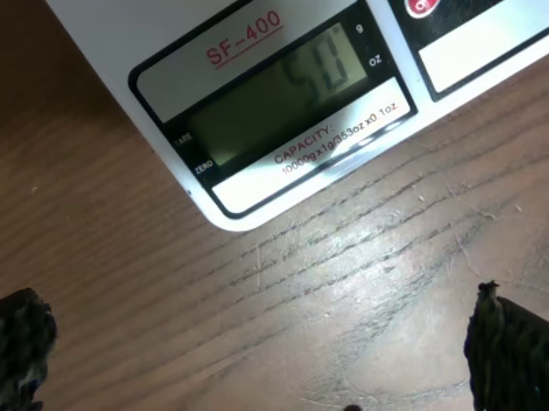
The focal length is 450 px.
- Going from the display located at (295, 89) to the white rounded-rectangular digital scale located at (286, 40), what are the camera-frame left/right, up/down and forward/back distances? [millimetres] Use signs: + is right and up and forward.
= [-3, +13, -5]
- Would you say the display located at (295, 89) is wider than 30 millimeters?
= no
